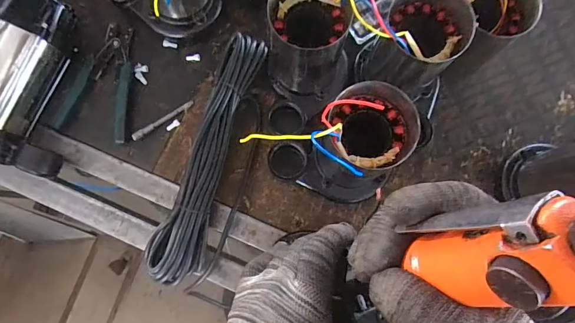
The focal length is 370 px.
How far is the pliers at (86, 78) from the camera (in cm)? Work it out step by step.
Opposite edges: (132, 28), (53, 128)
Physical size parallel to the image plane ≈ 19.0 cm
Apparent size = √((132 - 53)² + (128 - 28)²) = 127 px
Distance from the camera = focal length × physical size / apparent size = 370 × 19.0 / 127 = 55.4 cm
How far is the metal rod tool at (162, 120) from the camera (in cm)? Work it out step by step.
Opposite edges: (131, 138), (193, 102)
Physical size parallel to the image plane ≈ 10.7 cm
Apparent size = √((193 - 131)² + (138 - 102)²) = 72 px
Distance from the camera = focal length × physical size / apparent size = 370 × 10.7 / 72 = 55.0 cm
